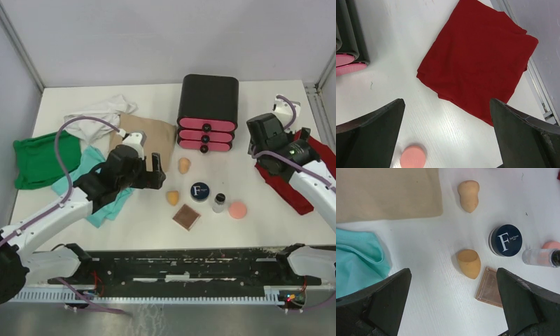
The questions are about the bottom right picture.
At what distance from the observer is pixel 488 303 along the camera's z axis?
0.968 feet

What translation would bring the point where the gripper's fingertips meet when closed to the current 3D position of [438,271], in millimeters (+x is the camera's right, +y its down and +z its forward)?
(-22, 16, 131)

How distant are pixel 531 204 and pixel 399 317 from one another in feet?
1.156

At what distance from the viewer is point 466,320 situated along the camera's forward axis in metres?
0.292

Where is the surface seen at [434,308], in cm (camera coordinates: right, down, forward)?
(-2.4, 10.4, 27.7)

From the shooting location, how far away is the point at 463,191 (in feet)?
0.876

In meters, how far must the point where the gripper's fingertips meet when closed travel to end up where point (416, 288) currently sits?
0.143

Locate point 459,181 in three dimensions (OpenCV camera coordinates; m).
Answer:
(0.024, -0.137, 0.292)

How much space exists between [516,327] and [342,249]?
0.254 meters

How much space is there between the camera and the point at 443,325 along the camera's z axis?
0.281m

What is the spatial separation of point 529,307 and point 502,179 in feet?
1.005

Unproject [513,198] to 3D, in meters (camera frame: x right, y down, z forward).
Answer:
(0.145, -0.117, 0.323)

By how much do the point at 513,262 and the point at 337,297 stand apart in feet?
1.045

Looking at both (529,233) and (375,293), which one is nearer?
(375,293)

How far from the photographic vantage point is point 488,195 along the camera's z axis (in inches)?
12.12

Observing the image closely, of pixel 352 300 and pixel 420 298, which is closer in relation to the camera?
pixel 352 300

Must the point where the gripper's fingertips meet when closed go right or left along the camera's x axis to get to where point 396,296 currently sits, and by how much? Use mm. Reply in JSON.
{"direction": "left", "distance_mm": 43}

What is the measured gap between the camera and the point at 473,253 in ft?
0.887

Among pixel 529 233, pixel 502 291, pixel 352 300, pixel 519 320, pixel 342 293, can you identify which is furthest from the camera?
pixel 529 233

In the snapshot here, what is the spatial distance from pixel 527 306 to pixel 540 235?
0.313 m

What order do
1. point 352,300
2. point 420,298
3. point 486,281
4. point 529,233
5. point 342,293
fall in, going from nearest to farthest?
point 352,300 < point 342,293 < point 420,298 < point 486,281 < point 529,233

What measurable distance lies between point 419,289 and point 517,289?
20.1 cm

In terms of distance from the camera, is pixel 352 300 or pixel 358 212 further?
pixel 358 212

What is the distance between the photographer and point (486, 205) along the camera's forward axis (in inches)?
12.04

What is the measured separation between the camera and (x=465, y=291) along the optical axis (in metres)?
0.293

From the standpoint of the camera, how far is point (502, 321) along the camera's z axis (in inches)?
12.33

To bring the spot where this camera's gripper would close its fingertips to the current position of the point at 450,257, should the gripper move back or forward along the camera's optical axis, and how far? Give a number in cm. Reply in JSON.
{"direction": "forward", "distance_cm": 13.7}
